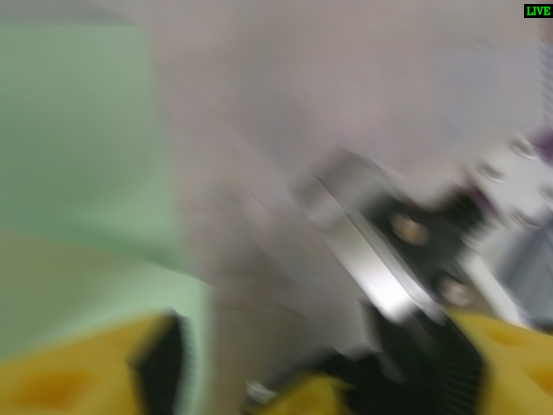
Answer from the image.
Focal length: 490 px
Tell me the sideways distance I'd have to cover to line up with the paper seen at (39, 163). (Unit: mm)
62 to the left
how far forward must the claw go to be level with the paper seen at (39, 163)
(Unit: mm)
32
